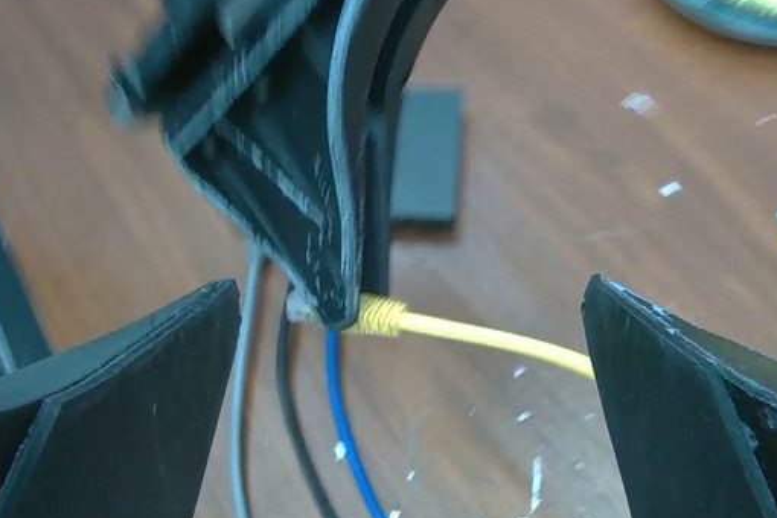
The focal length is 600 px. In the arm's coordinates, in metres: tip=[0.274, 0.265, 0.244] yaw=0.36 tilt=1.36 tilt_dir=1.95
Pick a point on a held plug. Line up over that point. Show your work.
Held plug: pixel (380, 316)
Spot straight below the gripper: (449, 427)
Offset right in the image ~ -0.017 m
Offset up in the image ~ 0.013 m
Image right, in the arm's axes = (cos(yaw), sin(yaw)) = (cos(0.36), sin(0.36)) = (0.936, 0.352)
Image up, in the arm's axes = (-sin(yaw), cos(yaw)) = (-0.352, 0.936)
Move = offset right * image right + offset up * image up = -0.017 * (0.936, 0.352) + 0.013 * (-0.352, 0.936) = (-0.020, 0.006) m
Goal = tip + move = (0.274, 0.265) + (-0.020, 0.006) = (0.254, 0.271) m
Length of the move = sqrt((-0.020)**2 + 0.006**2) = 0.021 m
Lined up before moving (within 0.02 m)? 0.021 >= 0.02, so no
